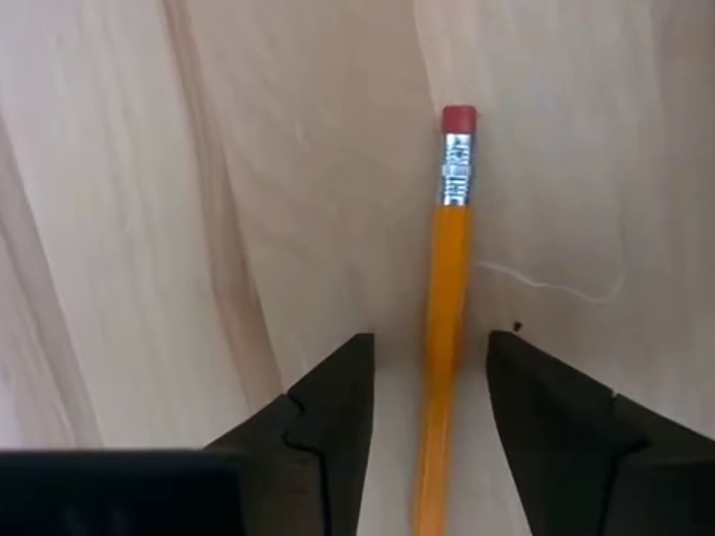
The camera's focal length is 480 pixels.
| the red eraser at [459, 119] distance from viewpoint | 9.3 centimetres. |
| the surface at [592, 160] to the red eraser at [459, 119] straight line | 2.8 centimetres. |
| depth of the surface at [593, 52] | 9.0 centimetres. |
